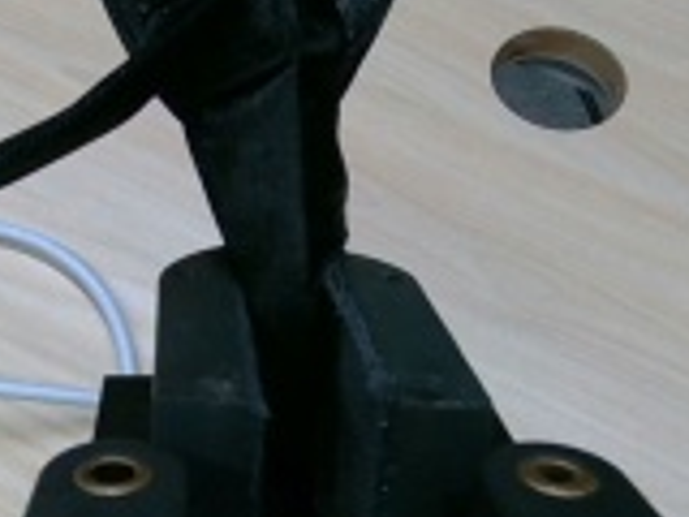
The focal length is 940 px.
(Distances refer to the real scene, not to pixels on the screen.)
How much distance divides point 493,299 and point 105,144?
14.9cm

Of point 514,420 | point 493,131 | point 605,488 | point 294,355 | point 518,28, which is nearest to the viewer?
point 605,488

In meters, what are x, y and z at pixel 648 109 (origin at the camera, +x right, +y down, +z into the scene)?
(0.108, -0.054, 0.361)

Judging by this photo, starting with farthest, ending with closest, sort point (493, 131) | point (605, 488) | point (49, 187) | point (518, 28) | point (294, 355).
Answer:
1. point (518, 28)
2. point (493, 131)
3. point (49, 187)
4. point (294, 355)
5. point (605, 488)

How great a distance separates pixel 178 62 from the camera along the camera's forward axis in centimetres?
8.9

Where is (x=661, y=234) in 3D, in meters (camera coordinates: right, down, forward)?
(0.104, -0.008, 0.336)

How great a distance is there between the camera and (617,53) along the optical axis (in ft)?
1.224

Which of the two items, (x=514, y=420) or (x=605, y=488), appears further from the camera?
(x=514, y=420)

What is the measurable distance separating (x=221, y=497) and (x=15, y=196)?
0.277 metres

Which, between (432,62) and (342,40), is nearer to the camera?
(342,40)

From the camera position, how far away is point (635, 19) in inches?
15.01

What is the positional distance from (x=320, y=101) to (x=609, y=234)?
26.0cm

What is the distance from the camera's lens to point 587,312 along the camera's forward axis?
0.320 meters

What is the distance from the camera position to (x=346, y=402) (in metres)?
0.085

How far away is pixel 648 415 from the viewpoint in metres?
0.305

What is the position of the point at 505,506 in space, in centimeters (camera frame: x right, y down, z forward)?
(1.1, 1.8, 7.0)

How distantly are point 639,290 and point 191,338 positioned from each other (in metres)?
0.265

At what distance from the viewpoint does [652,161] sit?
350 mm

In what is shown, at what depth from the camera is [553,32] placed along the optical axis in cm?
37.9

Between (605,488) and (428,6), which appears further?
(428,6)

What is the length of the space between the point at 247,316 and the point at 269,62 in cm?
2.4

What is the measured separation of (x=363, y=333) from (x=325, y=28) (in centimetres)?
2.9

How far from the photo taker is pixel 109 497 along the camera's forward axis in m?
0.066
